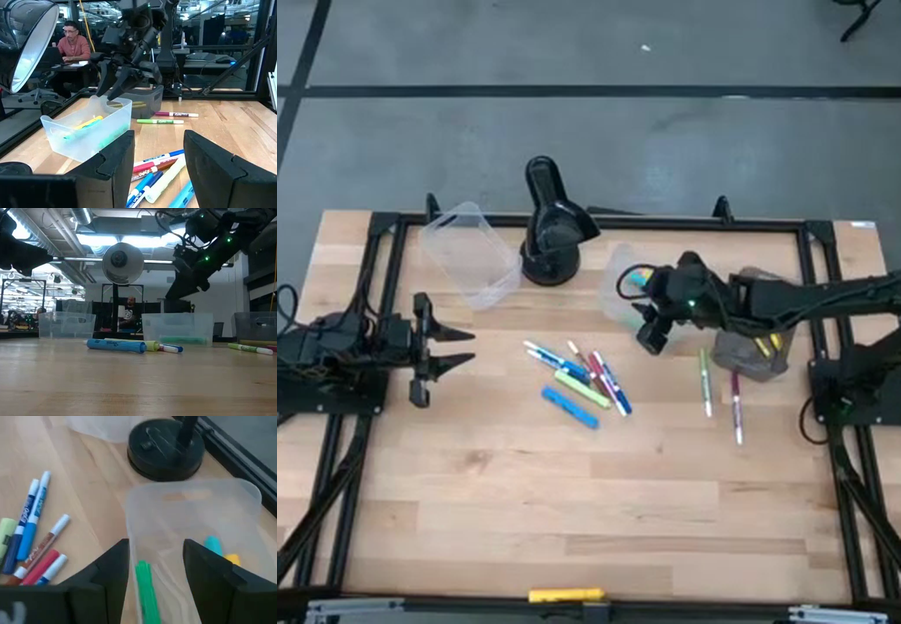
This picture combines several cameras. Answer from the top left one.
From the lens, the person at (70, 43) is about 2.5 meters away.
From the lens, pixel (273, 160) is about 0.4 meters away.
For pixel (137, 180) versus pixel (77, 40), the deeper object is pixel (77, 40).
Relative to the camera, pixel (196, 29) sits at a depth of 3.1 meters.
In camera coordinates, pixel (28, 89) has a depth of 3.6 meters.
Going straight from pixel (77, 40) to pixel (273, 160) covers 2.6 meters.
